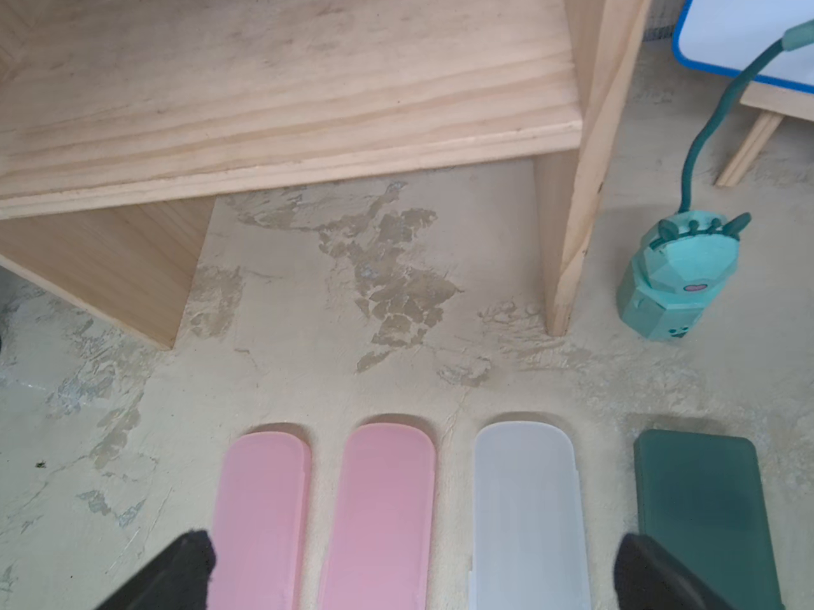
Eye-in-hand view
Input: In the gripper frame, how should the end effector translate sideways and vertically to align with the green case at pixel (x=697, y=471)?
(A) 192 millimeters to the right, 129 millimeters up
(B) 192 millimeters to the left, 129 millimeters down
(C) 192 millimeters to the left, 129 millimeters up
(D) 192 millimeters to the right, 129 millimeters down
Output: (D) 192 millimeters to the right, 129 millimeters down
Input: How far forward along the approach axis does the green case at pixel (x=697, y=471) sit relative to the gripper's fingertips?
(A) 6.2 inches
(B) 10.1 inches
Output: (A) 6.2 inches
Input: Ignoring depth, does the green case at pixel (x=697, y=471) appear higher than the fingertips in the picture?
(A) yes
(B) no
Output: (A) yes
